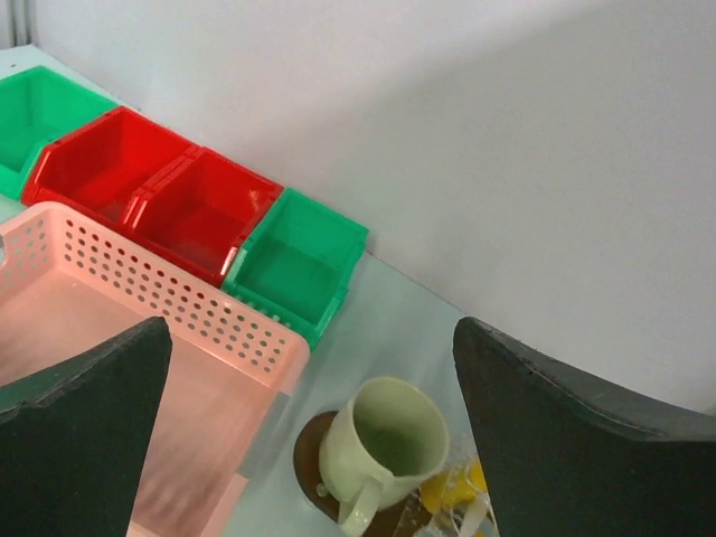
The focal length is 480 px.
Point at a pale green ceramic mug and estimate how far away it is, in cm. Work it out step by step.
Pixel: (385, 446)
Opposite edges: (327, 488), (432, 401)
Size in pixels = sqrt((432 - 327)^2 + (488 - 401)^2) = 136 px
Actual size: about 11.4 cm
Depth = focal length * actual size / size in pixels = 480 * 11.4 / 136 = 40.2 cm
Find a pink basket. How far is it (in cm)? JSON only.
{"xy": [75, 284], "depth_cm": 50.2}
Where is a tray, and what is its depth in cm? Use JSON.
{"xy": [6, 118], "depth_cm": 60.0}
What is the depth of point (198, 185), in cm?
63.7
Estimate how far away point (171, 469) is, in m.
0.41
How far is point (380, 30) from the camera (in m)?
0.57
